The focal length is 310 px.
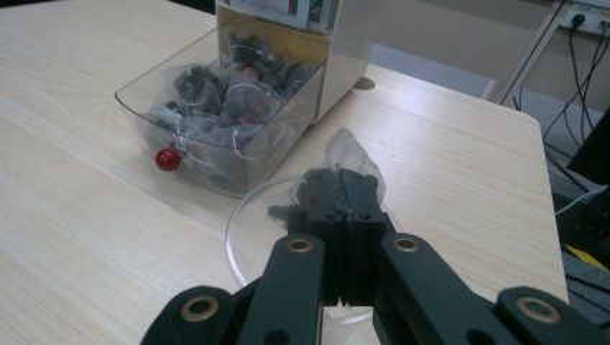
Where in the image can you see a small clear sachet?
[348, 154]

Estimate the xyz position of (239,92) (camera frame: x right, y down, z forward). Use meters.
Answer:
(-0.050, -0.061, 0.241)

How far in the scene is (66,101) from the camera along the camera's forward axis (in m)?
0.326

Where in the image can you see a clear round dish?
(251, 216)

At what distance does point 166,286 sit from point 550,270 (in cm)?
28.1

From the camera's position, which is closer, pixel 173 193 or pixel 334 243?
pixel 334 243

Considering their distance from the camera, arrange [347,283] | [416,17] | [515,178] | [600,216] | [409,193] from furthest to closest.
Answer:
[416,17]
[600,216]
[515,178]
[409,193]
[347,283]

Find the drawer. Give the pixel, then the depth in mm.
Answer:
(216, 92), 280 mm

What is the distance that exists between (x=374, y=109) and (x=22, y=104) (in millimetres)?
383

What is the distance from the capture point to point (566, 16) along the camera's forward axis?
1183 millimetres

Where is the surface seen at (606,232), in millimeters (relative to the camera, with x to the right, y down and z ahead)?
(1125, 223, 1160)

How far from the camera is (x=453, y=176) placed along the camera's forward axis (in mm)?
315

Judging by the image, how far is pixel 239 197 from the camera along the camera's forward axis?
255mm

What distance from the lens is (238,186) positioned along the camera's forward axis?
0.242 m

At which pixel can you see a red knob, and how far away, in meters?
(169, 158), 0.228 meters

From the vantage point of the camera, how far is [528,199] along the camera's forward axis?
0.304 m

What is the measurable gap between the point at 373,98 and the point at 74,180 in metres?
0.343

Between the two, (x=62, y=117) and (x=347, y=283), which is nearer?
(x=347, y=283)

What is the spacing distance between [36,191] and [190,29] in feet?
1.271

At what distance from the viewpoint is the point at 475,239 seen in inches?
10.07

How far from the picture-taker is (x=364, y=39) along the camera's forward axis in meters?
0.355
